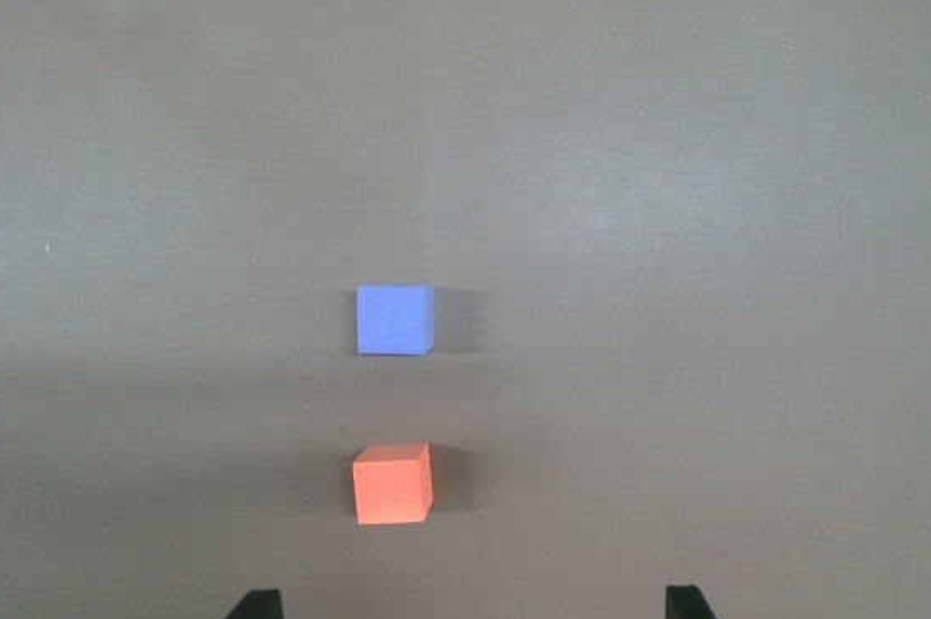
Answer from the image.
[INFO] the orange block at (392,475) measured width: 2.8 inches.
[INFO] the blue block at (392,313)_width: 2.6 inches.
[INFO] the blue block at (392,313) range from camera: 22.4 inches.
